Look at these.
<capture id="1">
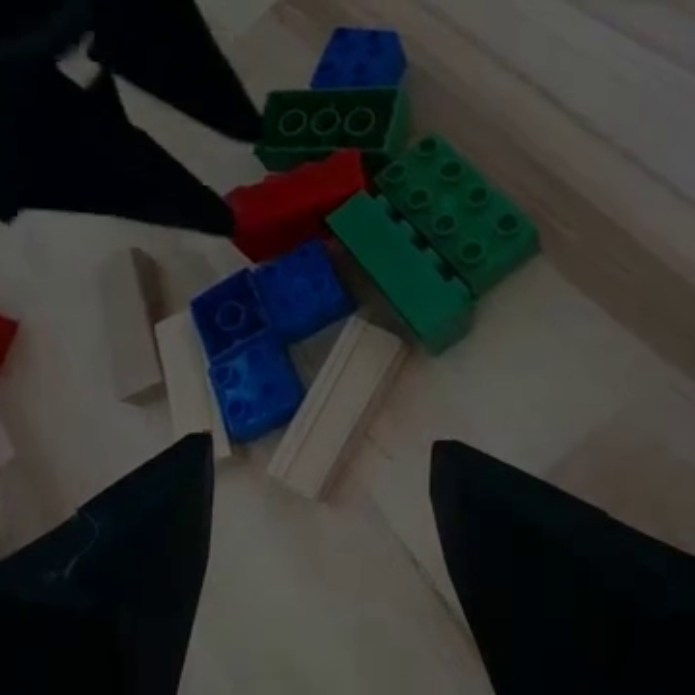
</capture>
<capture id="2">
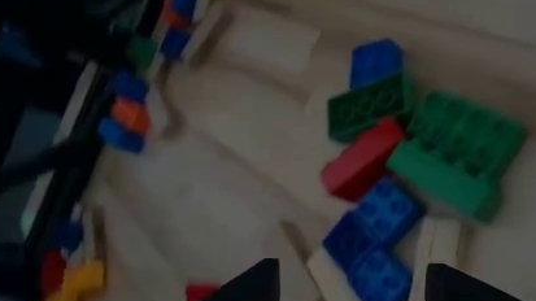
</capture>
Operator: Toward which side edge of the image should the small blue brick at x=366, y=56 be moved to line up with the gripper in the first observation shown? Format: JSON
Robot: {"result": "left"}
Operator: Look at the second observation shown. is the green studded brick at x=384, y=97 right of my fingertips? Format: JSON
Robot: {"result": true}
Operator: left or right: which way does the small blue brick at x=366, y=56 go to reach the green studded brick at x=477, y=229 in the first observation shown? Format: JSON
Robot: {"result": "right"}
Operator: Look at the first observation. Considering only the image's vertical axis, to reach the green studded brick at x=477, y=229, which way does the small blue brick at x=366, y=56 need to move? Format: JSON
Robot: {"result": "down"}
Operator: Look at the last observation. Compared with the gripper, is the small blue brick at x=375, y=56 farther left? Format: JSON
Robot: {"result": false}
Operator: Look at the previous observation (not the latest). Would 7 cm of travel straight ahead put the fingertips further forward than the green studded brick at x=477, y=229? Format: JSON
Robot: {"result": false}
